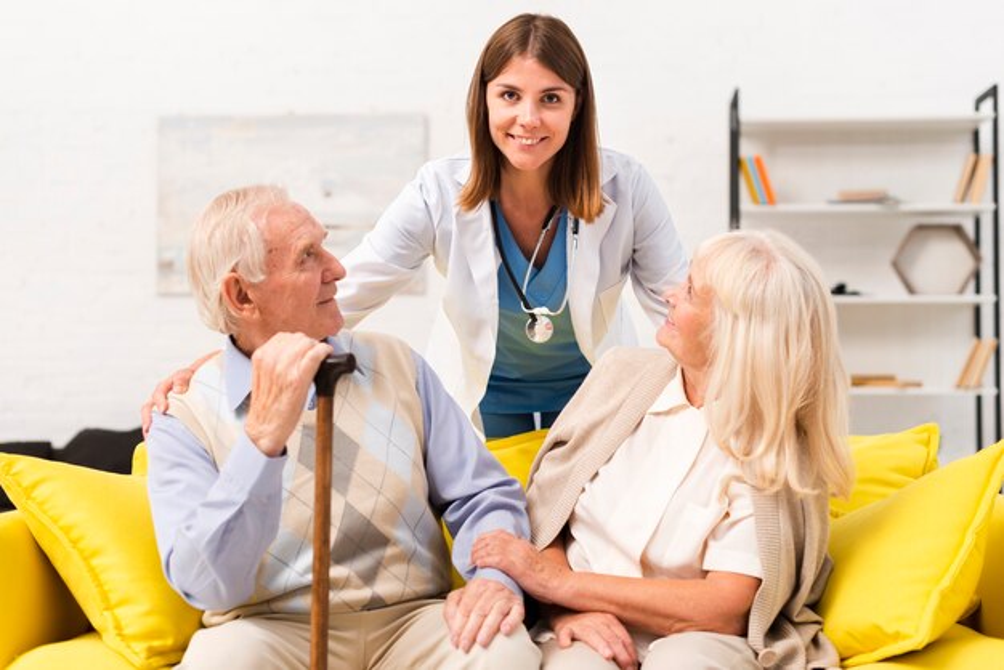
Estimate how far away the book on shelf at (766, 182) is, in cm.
451.2
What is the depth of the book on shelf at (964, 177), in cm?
450.8
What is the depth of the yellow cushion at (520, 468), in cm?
216.4
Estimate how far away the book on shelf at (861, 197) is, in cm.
447.7
